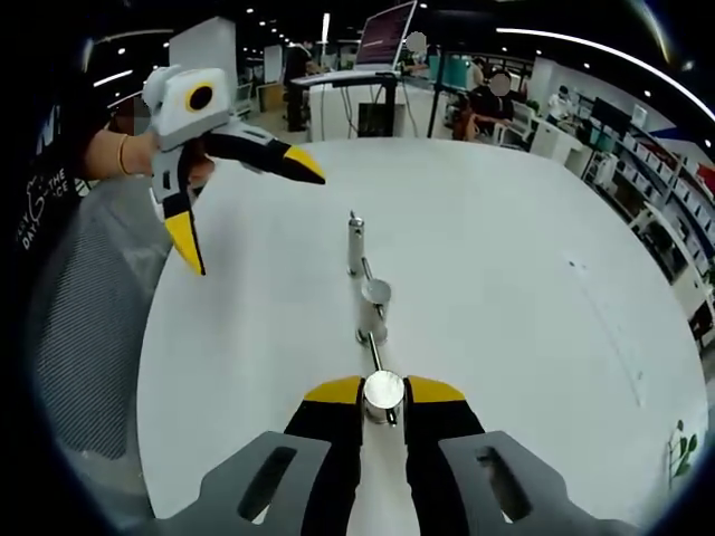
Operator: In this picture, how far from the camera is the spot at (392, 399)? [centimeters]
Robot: 10.1 cm.
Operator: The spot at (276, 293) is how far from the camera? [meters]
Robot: 0.222 m.
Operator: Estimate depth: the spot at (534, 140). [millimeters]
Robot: 2346 mm.
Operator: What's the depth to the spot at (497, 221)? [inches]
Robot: 12.7 in.
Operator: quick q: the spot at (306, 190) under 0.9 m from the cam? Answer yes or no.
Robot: Yes.
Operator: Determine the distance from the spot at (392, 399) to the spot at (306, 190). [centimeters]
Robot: 33.2 cm.
